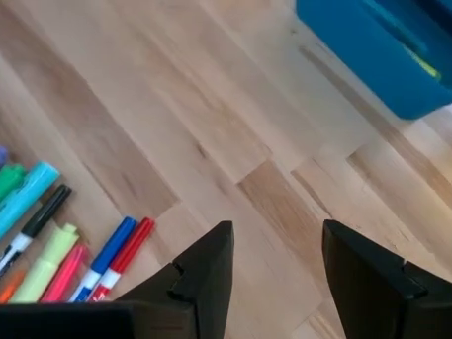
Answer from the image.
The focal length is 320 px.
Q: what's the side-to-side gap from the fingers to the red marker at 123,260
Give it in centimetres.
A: left by 10.9
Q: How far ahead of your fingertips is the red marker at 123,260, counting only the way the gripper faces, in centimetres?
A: 11.4
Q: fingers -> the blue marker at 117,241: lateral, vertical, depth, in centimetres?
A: left by 11.4; down by 7.8; forward by 12.0
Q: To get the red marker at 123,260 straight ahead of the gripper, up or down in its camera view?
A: down
